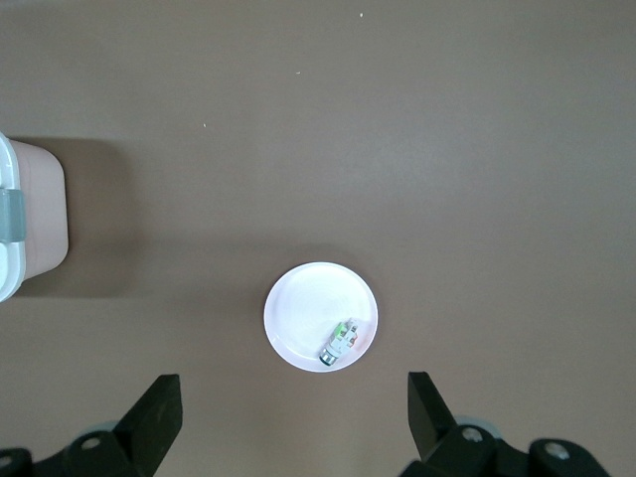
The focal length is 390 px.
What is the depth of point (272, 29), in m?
0.579
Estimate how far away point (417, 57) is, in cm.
58.3
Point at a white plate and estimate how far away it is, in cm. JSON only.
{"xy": [316, 295], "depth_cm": 62.9}
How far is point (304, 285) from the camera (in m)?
0.626
